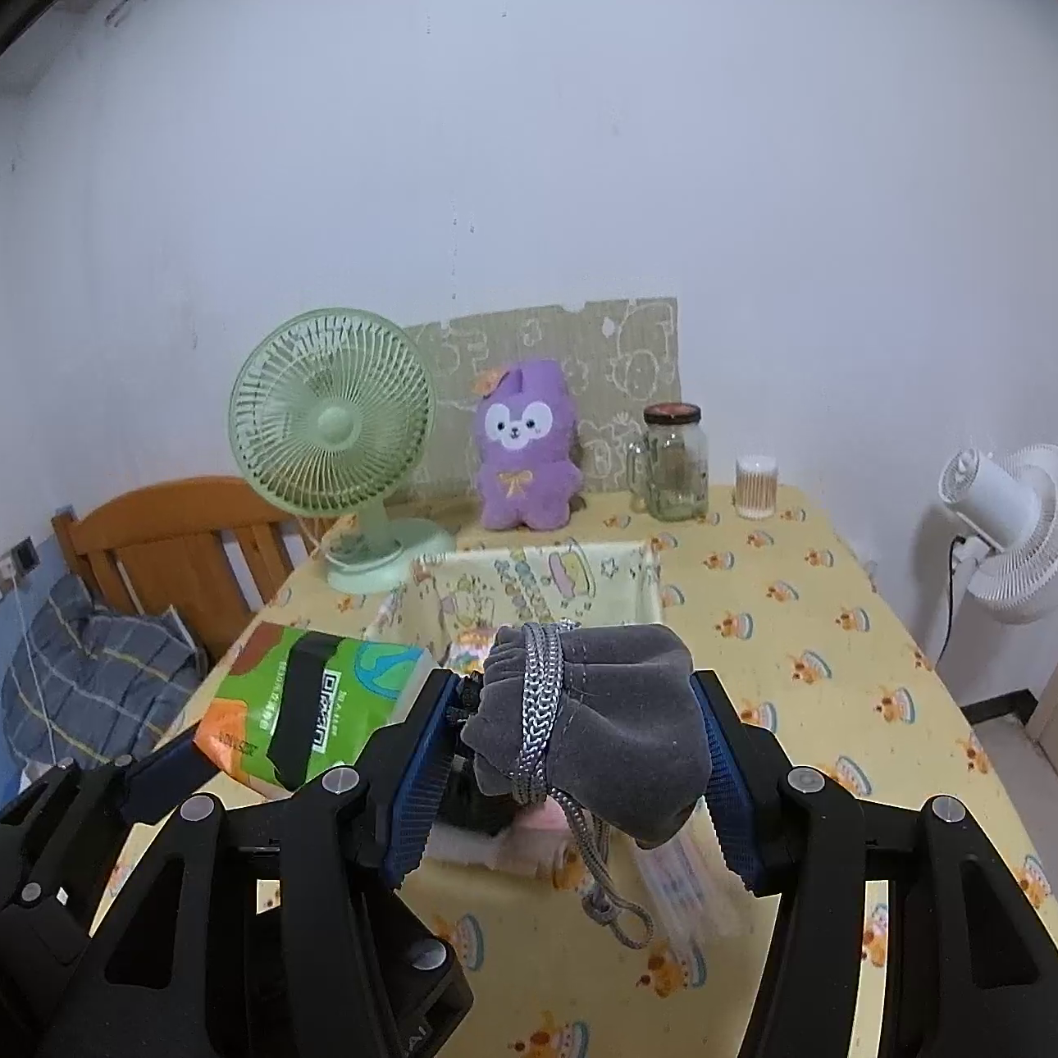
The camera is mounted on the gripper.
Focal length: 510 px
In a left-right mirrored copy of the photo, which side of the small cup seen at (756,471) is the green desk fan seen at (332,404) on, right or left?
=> right
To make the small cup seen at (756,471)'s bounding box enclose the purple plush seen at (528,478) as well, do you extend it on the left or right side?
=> left
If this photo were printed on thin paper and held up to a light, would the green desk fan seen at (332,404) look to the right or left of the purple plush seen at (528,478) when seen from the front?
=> left
